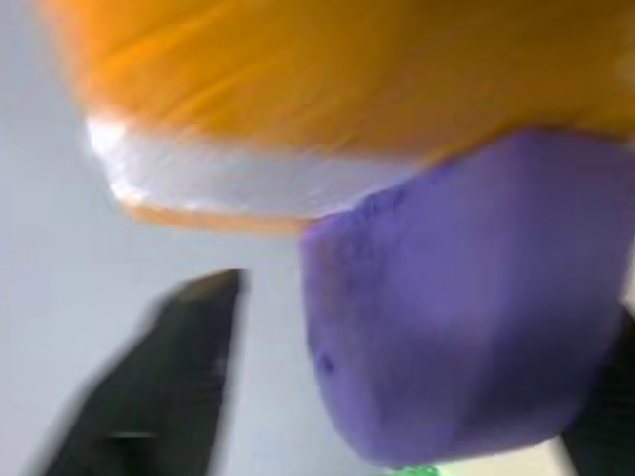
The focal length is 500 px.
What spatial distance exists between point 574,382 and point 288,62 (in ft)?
0.181

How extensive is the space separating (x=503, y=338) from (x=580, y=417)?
2.5cm

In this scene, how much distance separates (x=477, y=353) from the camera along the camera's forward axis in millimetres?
60

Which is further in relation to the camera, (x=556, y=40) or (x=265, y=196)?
(x=265, y=196)

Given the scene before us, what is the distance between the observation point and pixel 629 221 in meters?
0.061

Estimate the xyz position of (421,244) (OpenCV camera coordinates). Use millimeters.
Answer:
(14, 1, 68)

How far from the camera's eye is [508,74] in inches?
2.15

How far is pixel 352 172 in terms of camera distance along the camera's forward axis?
0.072 meters

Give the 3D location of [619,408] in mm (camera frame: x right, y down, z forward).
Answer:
(41, 23, 65)

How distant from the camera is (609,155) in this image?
0.195 feet

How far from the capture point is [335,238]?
9.3cm

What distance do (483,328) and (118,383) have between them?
0.049 meters

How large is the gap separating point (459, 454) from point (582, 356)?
0.072 feet

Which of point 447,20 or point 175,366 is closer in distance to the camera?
point 447,20

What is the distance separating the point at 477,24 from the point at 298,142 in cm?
2.8

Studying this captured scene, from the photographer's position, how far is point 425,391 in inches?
2.65

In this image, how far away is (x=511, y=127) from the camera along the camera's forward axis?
0.059m

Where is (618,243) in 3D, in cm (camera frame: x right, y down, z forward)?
(3.8, 0.1, 6.1)

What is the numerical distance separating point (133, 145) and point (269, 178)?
2.0cm

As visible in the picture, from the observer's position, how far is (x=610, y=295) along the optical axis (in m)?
0.063

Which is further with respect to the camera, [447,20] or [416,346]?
[416,346]
